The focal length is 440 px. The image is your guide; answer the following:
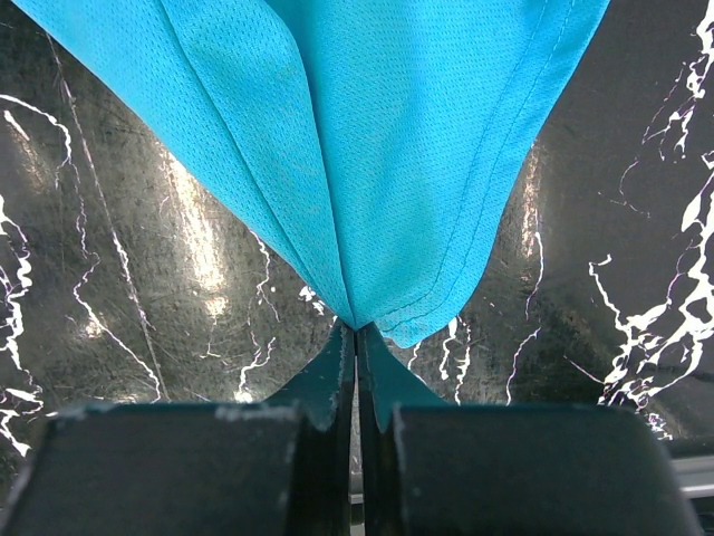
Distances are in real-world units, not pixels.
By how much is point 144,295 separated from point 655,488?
7.79 inches

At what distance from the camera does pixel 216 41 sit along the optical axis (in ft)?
0.42

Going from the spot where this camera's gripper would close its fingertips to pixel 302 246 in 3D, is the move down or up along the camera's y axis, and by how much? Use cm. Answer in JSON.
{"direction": "up", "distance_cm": 2.8}

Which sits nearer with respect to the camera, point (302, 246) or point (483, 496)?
point (483, 496)

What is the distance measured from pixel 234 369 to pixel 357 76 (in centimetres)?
14.3

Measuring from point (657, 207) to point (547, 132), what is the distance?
0.06m

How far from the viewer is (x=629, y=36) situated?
15.7 cm

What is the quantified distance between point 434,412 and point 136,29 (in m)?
0.14

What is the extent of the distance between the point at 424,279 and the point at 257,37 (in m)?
0.09

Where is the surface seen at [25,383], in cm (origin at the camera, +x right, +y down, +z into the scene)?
(-16.1, 5.3, 20.7)

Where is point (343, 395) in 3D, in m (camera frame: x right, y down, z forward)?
(-0.004, 0.024, 0.084)

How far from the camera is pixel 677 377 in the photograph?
23.0 centimetres

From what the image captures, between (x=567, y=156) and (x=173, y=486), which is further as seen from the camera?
(x=567, y=156)

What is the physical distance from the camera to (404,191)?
0.15m

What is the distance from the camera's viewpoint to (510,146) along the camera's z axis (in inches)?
6.19

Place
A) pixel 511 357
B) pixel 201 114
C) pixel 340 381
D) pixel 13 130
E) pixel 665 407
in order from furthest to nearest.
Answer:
pixel 665 407
pixel 511 357
pixel 13 130
pixel 201 114
pixel 340 381

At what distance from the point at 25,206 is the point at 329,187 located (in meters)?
0.12

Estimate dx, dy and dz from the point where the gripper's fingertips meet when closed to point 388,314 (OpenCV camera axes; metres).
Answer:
(0.011, -0.005, 0.000)

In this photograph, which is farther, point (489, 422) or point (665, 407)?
point (665, 407)

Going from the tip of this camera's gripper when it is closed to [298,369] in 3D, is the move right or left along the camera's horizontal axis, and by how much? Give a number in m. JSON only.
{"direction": "left", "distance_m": 0.029}

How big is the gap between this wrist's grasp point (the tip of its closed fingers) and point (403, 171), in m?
0.06

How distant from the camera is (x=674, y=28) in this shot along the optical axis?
15.6 cm

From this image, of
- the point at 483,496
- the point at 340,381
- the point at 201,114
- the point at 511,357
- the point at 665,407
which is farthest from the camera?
the point at 665,407

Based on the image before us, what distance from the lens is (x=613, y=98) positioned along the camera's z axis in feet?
0.54

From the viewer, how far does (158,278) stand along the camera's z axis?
18.8 centimetres

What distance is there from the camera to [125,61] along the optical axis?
0.420 feet

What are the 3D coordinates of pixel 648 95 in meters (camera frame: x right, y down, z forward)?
(0.110, -0.068, 0.166)
